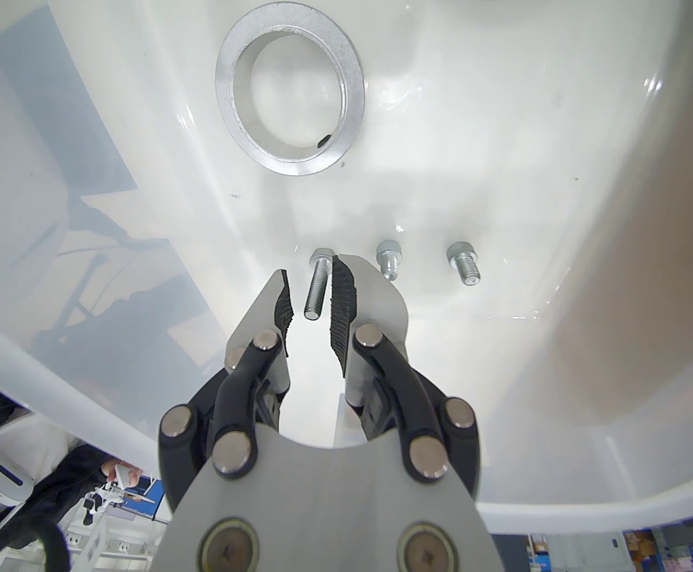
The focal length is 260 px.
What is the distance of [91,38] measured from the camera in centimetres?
8.9

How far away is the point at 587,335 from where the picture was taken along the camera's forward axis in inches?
4.73

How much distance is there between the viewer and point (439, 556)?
0.043 meters

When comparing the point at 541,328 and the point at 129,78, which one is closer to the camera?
the point at 129,78

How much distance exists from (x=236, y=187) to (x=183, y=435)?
0.335 ft

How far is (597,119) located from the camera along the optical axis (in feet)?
0.270

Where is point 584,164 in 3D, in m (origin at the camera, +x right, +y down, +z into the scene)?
(0.096, -0.043, 0.092)

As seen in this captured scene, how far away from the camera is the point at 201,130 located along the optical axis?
108mm

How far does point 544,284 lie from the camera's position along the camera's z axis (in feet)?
0.427

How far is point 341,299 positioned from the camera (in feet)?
0.357

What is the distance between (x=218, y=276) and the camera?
0.538ft

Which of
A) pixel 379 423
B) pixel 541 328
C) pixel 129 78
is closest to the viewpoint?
pixel 379 423

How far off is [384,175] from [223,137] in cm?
7.0

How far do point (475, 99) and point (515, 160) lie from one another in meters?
0.028

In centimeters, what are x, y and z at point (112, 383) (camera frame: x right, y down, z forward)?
(-7.2, 3.5, 8.2)

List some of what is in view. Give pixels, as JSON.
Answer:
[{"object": "long silver bolt", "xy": [317, 287]}, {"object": "clear plastic bin", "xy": [567, 508]}, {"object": "flat metal ring", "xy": [288, 86]}]

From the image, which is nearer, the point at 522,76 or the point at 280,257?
the point at 522,76

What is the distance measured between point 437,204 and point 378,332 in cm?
6.5
